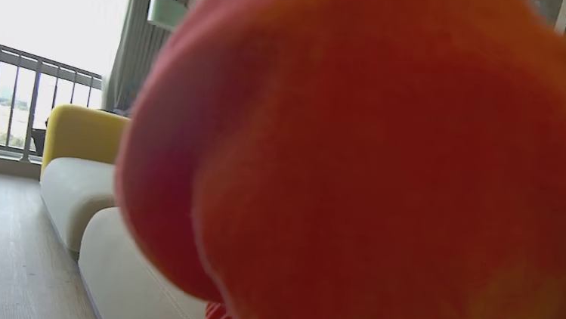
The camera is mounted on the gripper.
> Is the spot at column 9, row 262 more remote from the camera than the spot at column 151, row 22?
1) No 2) Yes
1) No
> Checking: how far is the spot at column 112, row 25 from my camera right now?
1) 9.9 feet 2) 2.1 feet 3) 4.6 feet 4) 1.0 feet
1) 9.9 feet
> The spot at column 165, row 308 is how far from the camera?
1) 5.0 feet 2) 10.7 feet 3) 2.4 feet
3) 2.4 feet
